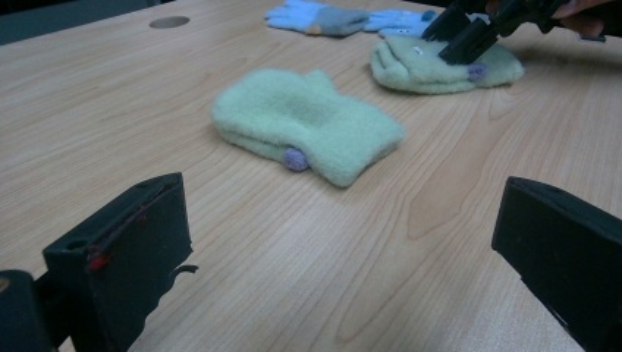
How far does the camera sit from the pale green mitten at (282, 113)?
roughly 196 mm

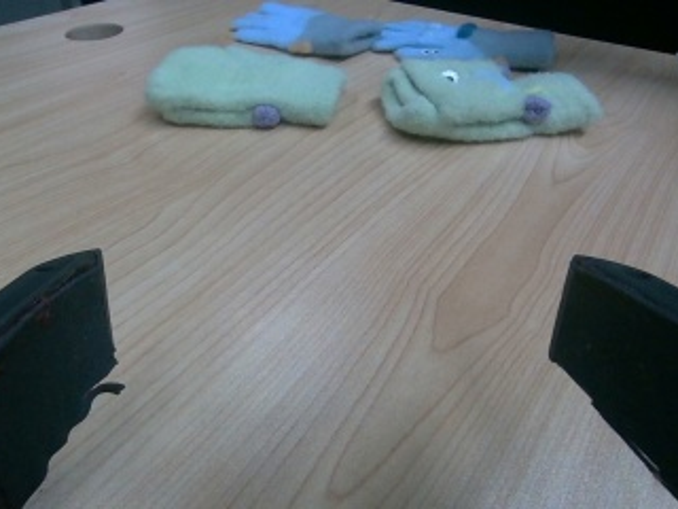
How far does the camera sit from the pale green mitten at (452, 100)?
roughly 241 mm

